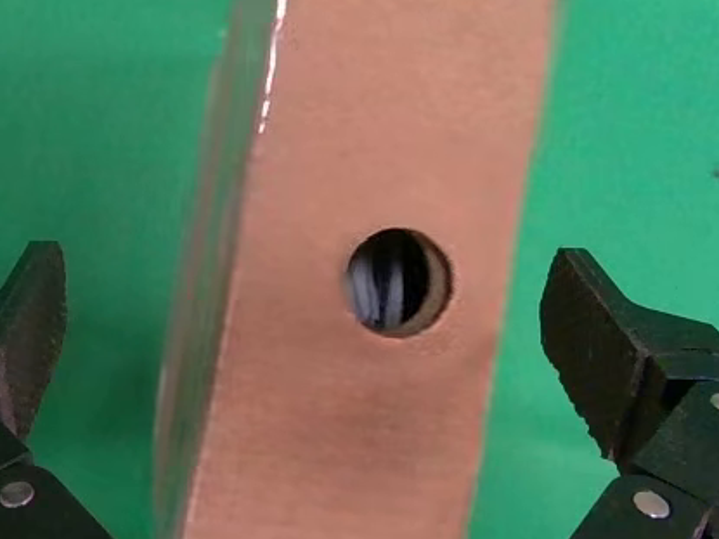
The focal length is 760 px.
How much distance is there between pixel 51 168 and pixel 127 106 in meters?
0.046

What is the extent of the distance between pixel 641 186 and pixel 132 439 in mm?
285

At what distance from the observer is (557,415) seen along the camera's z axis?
1.324 feet

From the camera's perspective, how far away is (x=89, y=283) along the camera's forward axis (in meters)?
0.338

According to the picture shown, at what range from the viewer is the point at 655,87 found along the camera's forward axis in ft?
1.342

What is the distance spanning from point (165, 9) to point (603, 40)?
0.224 m

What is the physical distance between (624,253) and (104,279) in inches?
10.27

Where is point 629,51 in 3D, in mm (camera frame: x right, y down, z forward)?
(138, -114, 405)

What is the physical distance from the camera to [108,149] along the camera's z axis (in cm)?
33.8

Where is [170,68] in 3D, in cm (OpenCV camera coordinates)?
(-8.9, -9.4, 34.2)

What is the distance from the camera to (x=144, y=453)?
34.7 centimetres

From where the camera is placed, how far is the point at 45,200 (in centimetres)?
33.4

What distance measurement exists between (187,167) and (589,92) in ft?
0.686

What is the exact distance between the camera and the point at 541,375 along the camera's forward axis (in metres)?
0.402

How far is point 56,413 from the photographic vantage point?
1.106 feet

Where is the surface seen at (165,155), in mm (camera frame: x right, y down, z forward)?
(-91, -53, 343)

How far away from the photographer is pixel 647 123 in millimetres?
409
